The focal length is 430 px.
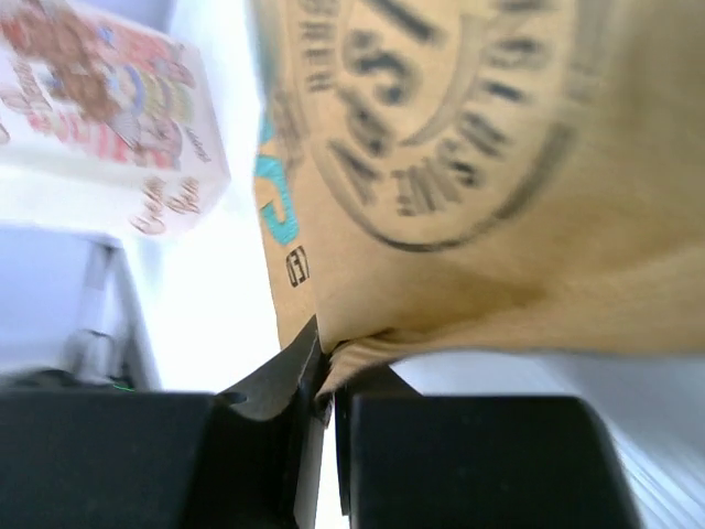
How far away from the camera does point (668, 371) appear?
153 millimetres

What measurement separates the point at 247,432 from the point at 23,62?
429 millimetres

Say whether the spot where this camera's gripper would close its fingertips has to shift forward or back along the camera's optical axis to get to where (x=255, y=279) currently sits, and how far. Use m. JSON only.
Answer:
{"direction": "forward", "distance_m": 0.200}

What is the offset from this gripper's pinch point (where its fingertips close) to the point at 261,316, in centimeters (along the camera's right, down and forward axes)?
(-6.5, 1.9, 19.0)

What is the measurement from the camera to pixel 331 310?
143 millimetres

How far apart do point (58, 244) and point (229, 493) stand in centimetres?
89.5

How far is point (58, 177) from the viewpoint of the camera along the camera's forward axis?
37.7 cm

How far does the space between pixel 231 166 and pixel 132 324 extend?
0.283 m

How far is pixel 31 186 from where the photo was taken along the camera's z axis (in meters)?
0.374

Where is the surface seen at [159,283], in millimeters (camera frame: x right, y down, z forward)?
(-222, 15, 493)

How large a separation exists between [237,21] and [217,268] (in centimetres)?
23.0

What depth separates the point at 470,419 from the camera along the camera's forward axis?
0.032 m

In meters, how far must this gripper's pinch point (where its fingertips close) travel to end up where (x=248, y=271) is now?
0.224

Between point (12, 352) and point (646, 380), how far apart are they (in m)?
1.039

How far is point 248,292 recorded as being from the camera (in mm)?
355

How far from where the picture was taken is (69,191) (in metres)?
0.391

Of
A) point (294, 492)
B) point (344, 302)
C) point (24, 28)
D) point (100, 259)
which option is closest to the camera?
point (294, 492)

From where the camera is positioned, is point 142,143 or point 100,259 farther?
point 100,259

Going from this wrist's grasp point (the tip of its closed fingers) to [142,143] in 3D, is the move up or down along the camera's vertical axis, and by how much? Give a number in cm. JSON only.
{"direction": "up", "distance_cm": 13.0}

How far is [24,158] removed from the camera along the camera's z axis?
35.2 centimetres

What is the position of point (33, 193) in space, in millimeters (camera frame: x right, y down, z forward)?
(-284, -69, 380)

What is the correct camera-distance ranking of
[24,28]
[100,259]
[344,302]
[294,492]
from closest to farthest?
1. [294,492]
2. [344,302]
3. [24,28]
4. [100,259]

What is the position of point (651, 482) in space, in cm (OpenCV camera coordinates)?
(10.8, 7.6, 15.4)

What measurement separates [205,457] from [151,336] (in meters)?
0.524

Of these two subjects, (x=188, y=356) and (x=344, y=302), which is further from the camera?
(x=188, y=356)

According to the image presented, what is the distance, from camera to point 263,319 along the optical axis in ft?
1.104
